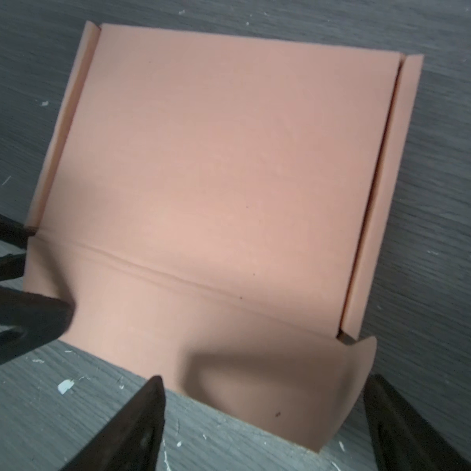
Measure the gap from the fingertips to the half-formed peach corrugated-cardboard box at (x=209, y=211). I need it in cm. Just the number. 6.5
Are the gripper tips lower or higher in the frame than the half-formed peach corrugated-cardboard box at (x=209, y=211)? lower
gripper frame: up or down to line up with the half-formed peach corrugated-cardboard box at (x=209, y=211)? up
